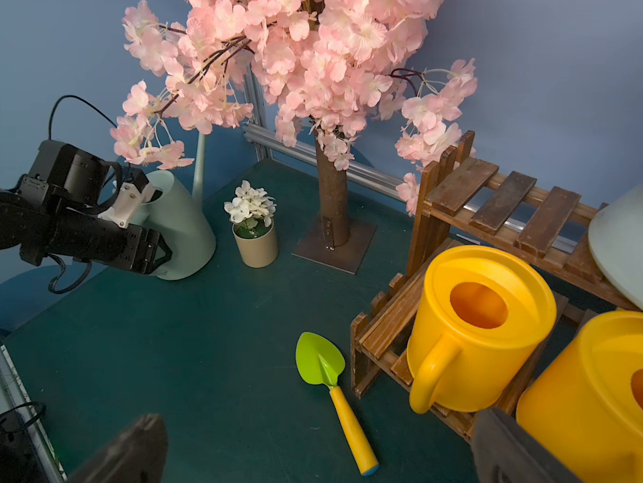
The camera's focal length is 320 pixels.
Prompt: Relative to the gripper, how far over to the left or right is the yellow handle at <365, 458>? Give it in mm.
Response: Right by 76 millimetres.

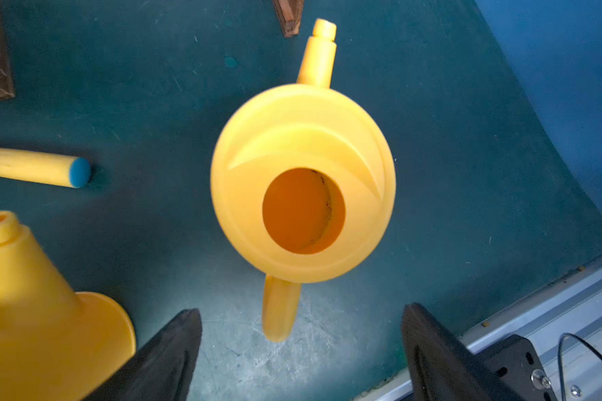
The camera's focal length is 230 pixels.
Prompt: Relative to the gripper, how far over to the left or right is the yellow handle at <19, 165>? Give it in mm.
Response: Left by 229 millimetres.

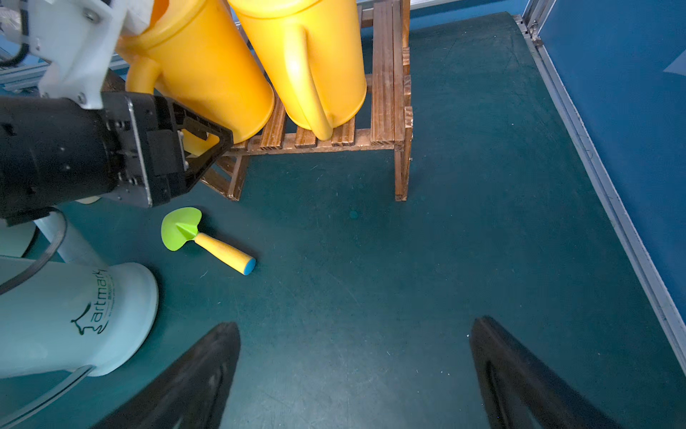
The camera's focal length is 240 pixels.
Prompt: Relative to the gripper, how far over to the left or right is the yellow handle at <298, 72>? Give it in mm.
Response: Left by 29 millimetres.

